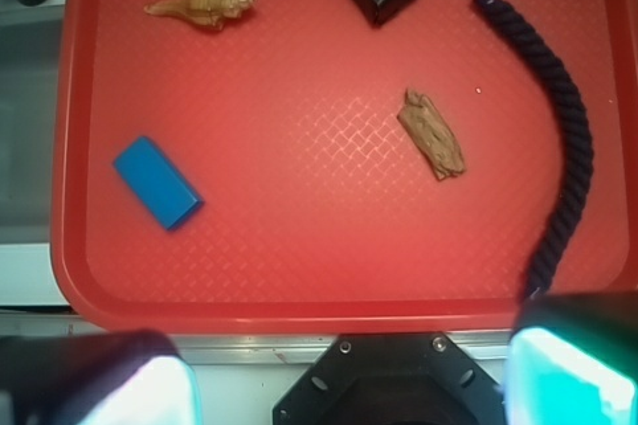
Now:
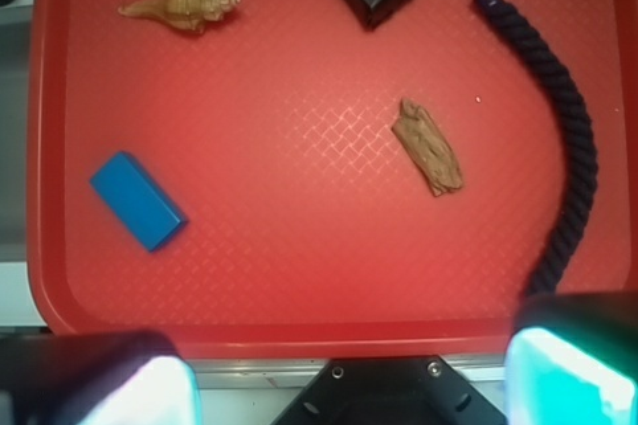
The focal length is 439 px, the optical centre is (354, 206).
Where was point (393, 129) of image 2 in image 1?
[399, 117]
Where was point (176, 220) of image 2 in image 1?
[193, 200]
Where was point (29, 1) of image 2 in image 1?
[61, 1]
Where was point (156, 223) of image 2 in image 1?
[174, 203]
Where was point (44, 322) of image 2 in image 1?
[64, 299]
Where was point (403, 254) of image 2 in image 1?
[408, 236]
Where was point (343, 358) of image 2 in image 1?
[351, 333]
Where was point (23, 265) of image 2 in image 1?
[45, 246]
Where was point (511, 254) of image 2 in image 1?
[512, 237]
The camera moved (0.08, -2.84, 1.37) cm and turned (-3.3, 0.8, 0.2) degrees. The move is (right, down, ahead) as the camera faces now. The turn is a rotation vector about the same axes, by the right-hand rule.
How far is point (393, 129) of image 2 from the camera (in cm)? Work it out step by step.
Same point in image 1: (399, 117)
Lens distortion: small
With the camera's turn undone = (399, 117) rotated by (3.3, -0.8, -0.2) degrees = (393, 90)
Disparity in y = 90 − 129 = -39 px
Pixels from centre = 90 − 206 = -116 px
Depth = (focal length × move down − pixels from centre × move ahead) ÷ disparity = (439 × (-2.84) − (-116) × 1.37) ÷ (-39) = (-1246.76 − (-158.92)) ÷ (-39) = -1087.84 ÷ (-39) = 27.9 cm
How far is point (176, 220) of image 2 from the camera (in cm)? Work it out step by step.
Same point in image 1: (193, 200)
Lens distortion: small
With the camera's turn undone = (193, 200) rotated by (3.3, -0.8, -0.2) degrees = (186, 175)
Disparity in y = 175 − 220 = -45 px
Pixels from centre = 175 − 206 = -31 px
Depth = (focal length × move down − pixels from centre × move ahead) ÷ disparity = (439 × (-2.84) − (-31) × 1.37) ÷ (-45) = (-1246.76 − (-42.47)) ÷ (-45) = -1204.29 ÷ (-45) = 26.8 cm
